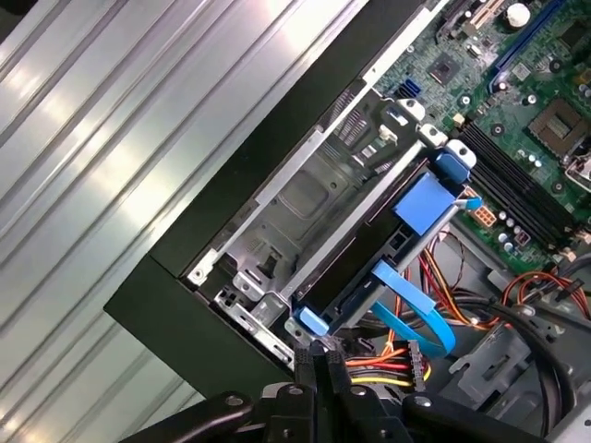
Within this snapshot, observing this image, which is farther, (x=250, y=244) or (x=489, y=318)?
(x=489, y=318)

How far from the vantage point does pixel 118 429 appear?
1.174 ft

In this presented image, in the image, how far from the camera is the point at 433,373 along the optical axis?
347 mm

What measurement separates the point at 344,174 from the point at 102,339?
28.4 cm

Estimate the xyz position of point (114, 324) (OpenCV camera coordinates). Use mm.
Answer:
(-178, 96, 355)

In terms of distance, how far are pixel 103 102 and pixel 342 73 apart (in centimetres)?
27.0

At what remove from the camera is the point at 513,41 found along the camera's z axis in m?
0.320

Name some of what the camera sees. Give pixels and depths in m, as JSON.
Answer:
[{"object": "disk", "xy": [370, 264], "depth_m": 0.192}]

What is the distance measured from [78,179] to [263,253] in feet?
0.688

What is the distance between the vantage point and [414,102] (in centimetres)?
18.3

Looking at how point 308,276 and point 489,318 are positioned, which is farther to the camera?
point 489,318

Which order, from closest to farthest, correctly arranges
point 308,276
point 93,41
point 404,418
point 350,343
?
1. point 404,418
2. point 308,276
3. point 350,343
4. point 93,41

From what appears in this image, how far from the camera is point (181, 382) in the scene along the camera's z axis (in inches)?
14.04

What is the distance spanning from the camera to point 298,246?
13.44 inches

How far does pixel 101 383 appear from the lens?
357mm

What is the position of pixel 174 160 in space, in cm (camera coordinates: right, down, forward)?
(-11.4, -6.3, 34.5)

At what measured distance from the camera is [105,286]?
353mm

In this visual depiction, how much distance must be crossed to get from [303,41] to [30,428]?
46.1 cm
